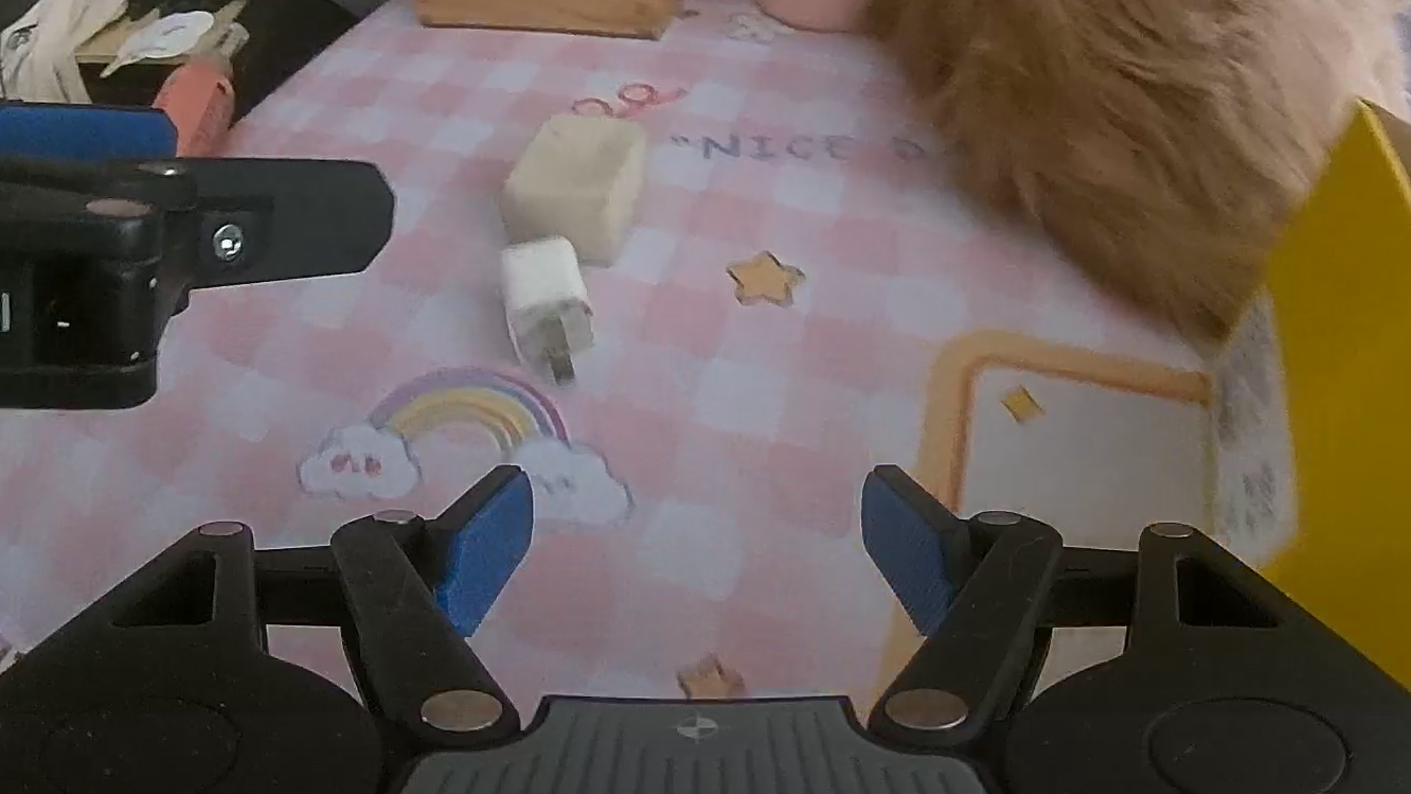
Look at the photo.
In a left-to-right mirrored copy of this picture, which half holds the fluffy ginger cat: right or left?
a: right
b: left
b
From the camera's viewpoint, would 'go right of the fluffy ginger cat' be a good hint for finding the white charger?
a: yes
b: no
b
